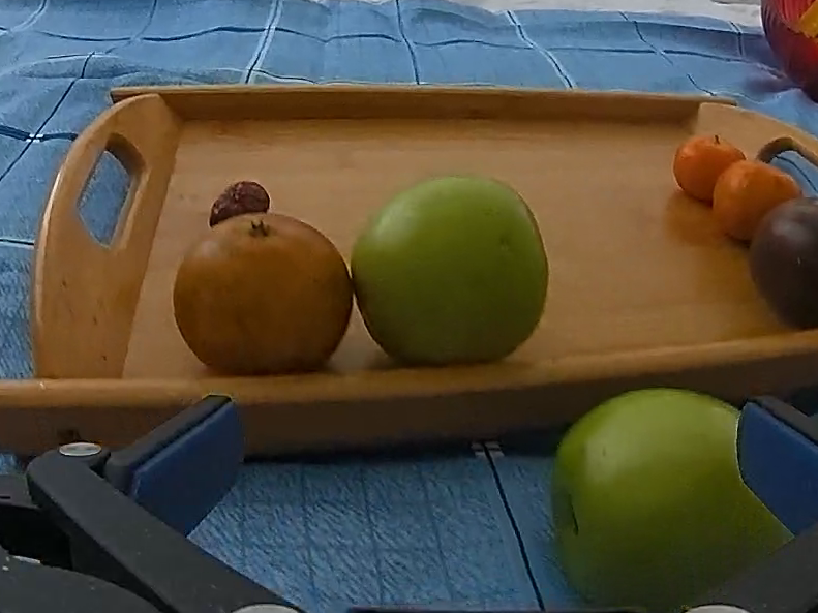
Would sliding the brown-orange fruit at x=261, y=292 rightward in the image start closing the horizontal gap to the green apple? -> yes
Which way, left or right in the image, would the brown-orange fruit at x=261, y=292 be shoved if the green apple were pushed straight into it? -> left
